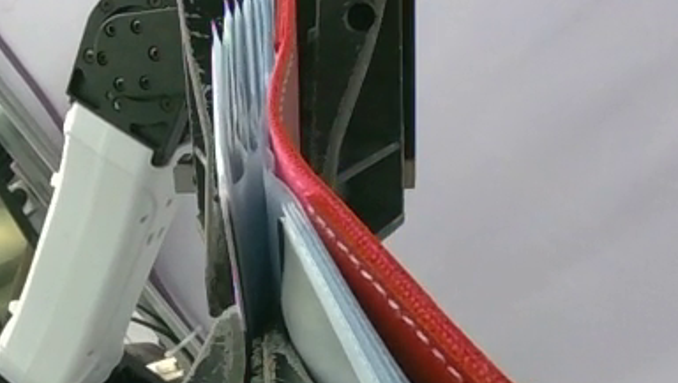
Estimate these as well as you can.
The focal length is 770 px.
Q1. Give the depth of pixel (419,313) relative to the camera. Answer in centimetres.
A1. Roughly 9.9 centimetres

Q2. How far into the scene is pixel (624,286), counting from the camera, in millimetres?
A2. Roughly 646 millimetres

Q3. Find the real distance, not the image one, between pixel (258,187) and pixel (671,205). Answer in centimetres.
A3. Roughly 56.8 centimetres

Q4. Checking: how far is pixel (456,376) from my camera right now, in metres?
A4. Roughly 0.095 metres

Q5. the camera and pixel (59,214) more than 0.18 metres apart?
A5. Yes

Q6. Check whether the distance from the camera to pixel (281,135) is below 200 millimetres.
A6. Yes

